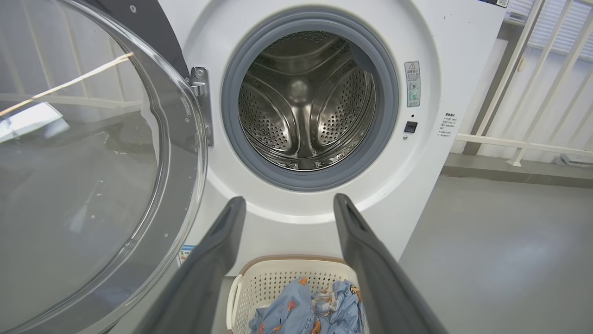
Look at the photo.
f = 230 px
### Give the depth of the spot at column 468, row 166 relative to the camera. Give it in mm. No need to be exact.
1258 millimetres

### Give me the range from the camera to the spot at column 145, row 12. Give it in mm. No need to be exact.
230 millimetres

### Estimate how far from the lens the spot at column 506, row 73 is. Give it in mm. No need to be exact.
1044 millimetres

